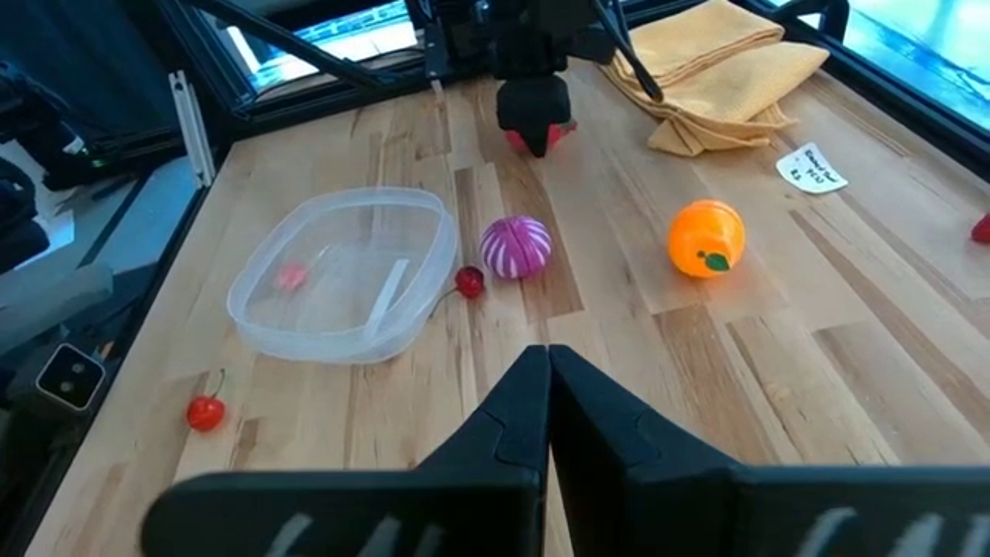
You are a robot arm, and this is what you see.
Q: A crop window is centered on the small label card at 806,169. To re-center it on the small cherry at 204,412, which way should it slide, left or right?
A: Left
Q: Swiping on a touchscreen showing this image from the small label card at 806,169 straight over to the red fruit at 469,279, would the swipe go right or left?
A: Left
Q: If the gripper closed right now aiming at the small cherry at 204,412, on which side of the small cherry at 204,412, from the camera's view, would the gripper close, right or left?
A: Right
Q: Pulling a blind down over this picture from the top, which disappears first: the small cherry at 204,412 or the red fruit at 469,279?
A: The red fruit
